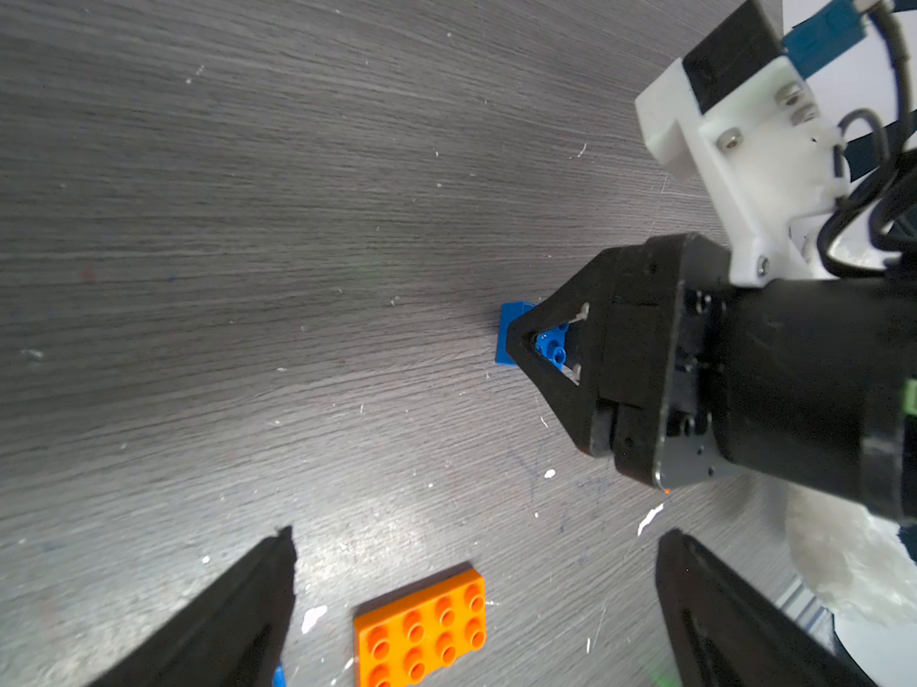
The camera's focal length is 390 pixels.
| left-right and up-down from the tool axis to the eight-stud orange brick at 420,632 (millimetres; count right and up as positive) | [-21, -102] |
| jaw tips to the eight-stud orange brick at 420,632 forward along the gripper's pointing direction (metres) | 0.039 |
